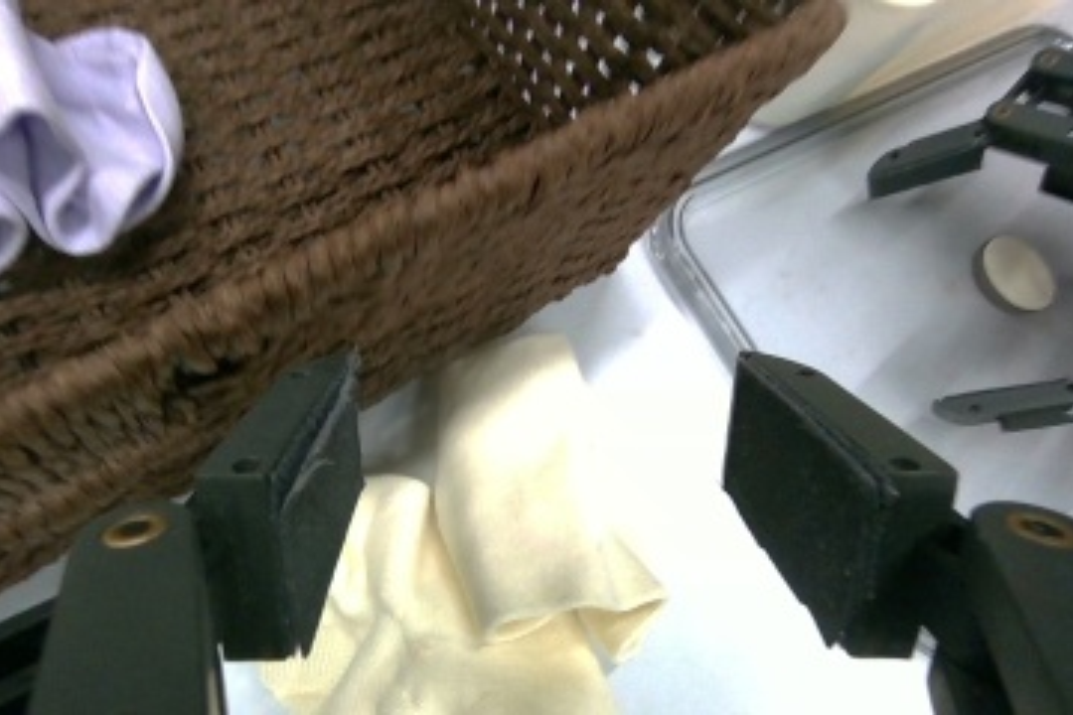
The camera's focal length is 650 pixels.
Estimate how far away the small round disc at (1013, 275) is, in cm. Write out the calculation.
True size ≈ 3.5 cm
Opposite edges: (989, 243), (1039, 310)
Size in pixels = √((1039 - 989)² + (310 - 243)²) = 84 px
Depth = focal length × true size / size in pixels = 650 × 3.5 / 84 = 27.1 cm
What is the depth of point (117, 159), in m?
0.191
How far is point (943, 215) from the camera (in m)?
0.287
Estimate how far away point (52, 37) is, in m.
0.221
